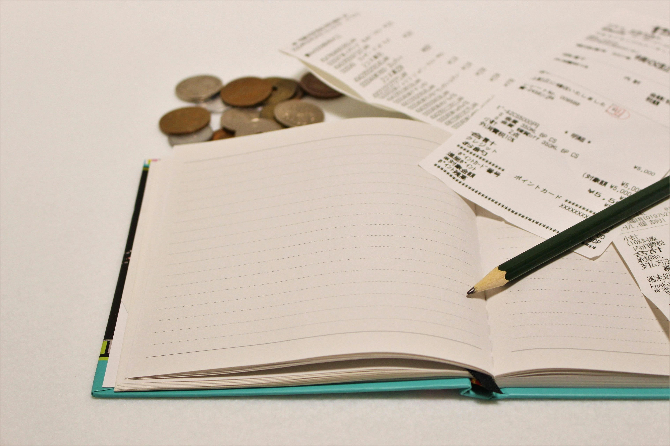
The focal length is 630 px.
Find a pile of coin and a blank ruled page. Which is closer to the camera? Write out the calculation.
Pile of coin: pixel (242, 106), depth: about 29.2 cm
Blank ruled page: pixel (309, 255), depth: about 21.5 cm
Depths: 21.5 < 29.2
Closer to the camera: blank ruled page
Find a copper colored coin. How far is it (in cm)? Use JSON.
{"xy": [246, 91], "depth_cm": 29.8}
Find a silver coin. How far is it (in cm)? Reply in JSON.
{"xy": [297, 113], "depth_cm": 28.1}
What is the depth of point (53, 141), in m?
0.287
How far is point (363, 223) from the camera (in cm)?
21.8
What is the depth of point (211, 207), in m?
0.236
